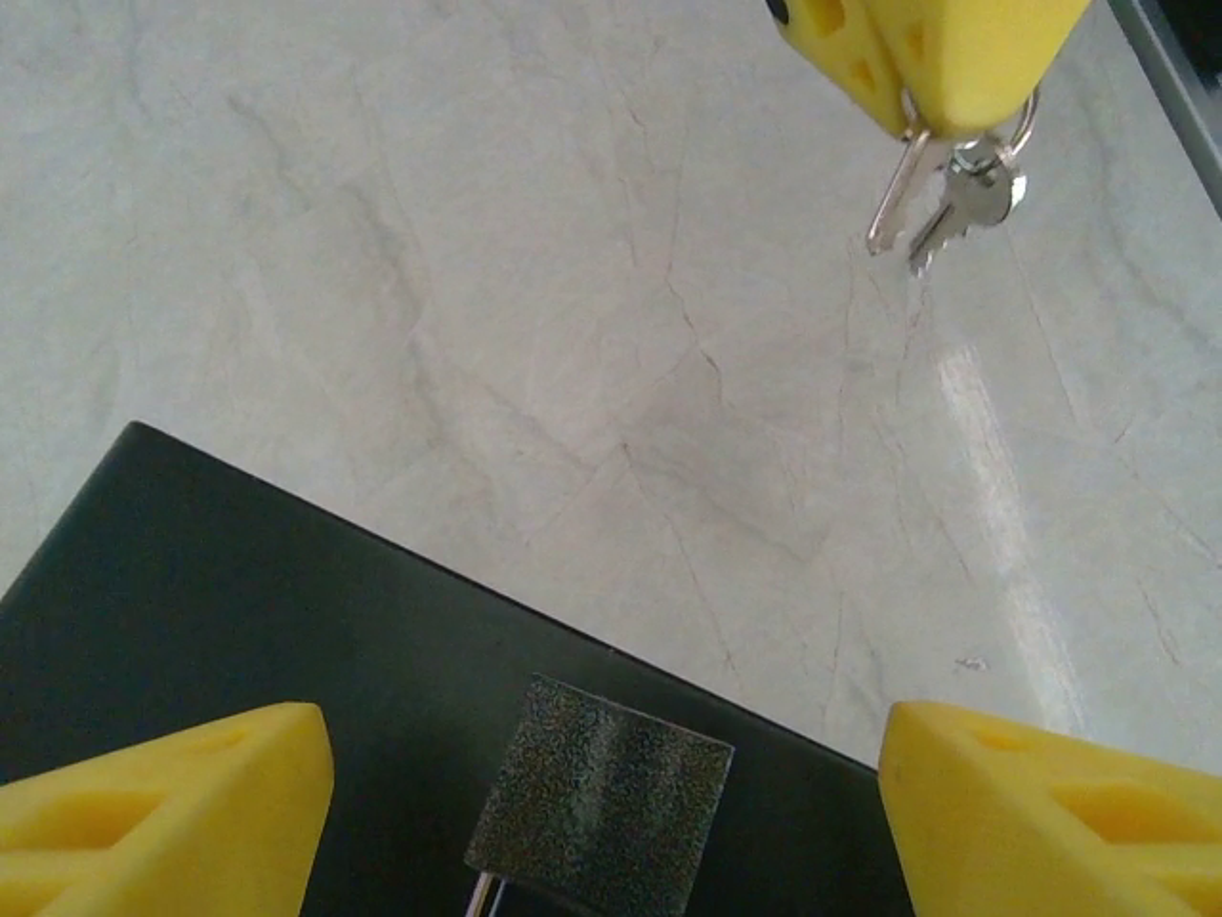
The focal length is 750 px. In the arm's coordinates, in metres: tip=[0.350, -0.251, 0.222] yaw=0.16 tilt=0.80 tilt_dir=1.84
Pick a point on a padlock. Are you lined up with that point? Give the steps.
Padlock: pixel (602, 803)
Where the gripper would land if it went straight down: (616, 742)
Error right in the picture: about -0.002 m
Error up in the picture: about -0.008 m
Picture right, in the arm's axes = (cos(yaw), sin(yaw)) = (cos(0.16), sin(0.16)) = (0.987, 0.159)
Picture up, in the arm's axes = (-sin(yaw), cos(yaw)) = (-0.159, 0.987)
Move = error right * picture right + error up * picture up = -0.002 * (0.987, 0.159) + (-0.008) * (-0.159, 0.987) = (-0.001, -0.008) m
Goal = tip + move = (0.350, -0.251) + (-0.001, -0.008) = (0.349, -0.259) m
Length of the move = sqrt((-0.001)^2 + (-0.008)^2) = 0.008 m
Lined up (within 0.02 m)? 0.008 < 0.02, so yes
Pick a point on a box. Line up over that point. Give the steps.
Box: pixel (230, 612)
Where the gripper would land if it went straight down: (616, 742)
Error right in the picture: about -0.068 m
Error up in the picture: about 0.021 m
Picture right, in the arm's axes = (cos(yaw), sin(yaw)) = (cos(0.16), sin(0.16)) = (0.987, 0.159)
Picture up, in the arm's axes = (-sin(yaw), cos(yaw)) = (-0.159, 0.987)
Move = error right * picture right + error up * picture up = -0.068 * (0.987, 0.159) + 0.021 * (-0.159, 0.987) = (-0.070, 0.010) m
Goal = tip + move = (0.350, -0.251) + (-0.070, 0.010) = (0.280, -0.241) m
Length of the move = sqrt((-0.070)^2 + 0.010^2) = 0.071 m
Lined up already (within 0.02 m)? 0.071 >= 0.02, so no
